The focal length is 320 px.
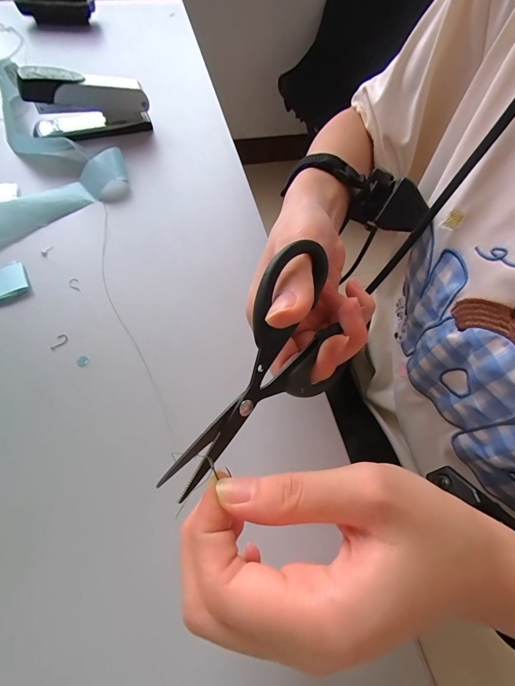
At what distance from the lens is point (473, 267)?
0.189 meters

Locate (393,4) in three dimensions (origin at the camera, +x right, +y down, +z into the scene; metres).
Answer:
(0.516, -1.285, 1.207)

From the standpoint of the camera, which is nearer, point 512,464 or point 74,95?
point 512,464

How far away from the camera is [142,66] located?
0.582m

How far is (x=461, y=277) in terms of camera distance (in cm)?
19.8

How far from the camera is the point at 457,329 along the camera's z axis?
0.669 ft

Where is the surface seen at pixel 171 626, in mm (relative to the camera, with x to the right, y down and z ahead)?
(-108, 358, 402)

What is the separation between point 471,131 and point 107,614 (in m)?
0.578

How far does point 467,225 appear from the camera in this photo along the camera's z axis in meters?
0.191

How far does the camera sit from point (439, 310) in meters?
0.219

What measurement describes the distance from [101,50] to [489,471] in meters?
0.751

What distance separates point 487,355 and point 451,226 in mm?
83

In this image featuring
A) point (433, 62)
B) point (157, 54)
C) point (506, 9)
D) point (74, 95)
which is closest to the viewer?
point (506, 9)

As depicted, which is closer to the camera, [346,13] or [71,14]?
[71,14]

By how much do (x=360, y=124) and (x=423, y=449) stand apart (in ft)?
0.985

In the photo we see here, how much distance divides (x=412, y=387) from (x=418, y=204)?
0.145m

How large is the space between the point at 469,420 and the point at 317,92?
4.770ft

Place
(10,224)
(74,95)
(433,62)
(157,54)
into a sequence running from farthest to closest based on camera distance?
(157,54) > (74,95) > (10,224) > (433,62)

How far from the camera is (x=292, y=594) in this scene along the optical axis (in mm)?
96

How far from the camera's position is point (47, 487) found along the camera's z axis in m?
0.407

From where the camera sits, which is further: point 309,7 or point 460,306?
point 309,7

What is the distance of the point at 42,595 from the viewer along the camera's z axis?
370 millimetres

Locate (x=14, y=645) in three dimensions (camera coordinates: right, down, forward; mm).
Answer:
(-258, 323, 339)
